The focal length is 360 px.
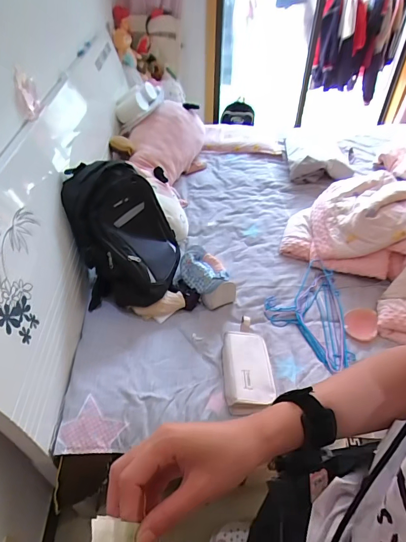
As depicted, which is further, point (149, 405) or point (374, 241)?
point (374, 241)

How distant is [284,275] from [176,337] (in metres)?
0.434

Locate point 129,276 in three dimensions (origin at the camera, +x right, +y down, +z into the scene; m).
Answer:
(-0.195, 0.014, 0.957)

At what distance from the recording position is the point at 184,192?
152.1 centimetres

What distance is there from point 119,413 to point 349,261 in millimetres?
849

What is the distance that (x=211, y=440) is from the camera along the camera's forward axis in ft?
0.886

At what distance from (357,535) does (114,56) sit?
1754 mm

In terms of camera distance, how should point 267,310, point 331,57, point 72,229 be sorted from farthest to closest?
point 331,57 > point 267,310 > point 72,229

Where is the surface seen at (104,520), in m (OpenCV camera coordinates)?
(-0.061, 0.155, 0.223)

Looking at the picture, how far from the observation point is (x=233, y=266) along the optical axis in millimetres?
1246

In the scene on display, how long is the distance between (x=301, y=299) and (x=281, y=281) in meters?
0.091

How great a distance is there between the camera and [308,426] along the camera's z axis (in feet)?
0.999

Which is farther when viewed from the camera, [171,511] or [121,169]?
[121,169]

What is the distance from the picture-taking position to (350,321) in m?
1.071

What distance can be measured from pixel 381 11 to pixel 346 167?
1.303m

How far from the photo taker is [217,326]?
42.37 inches

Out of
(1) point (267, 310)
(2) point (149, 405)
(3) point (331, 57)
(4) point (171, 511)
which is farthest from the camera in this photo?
(3) point (331, 57)

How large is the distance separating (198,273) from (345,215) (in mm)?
563

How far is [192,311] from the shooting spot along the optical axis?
3.630 feet

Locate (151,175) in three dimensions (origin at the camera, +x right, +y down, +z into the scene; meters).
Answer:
(-0.192, -0.353, 1.333)

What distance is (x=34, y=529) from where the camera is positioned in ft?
3.048

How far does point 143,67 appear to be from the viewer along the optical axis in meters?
1.869

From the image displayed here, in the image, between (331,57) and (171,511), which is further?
(331,57)
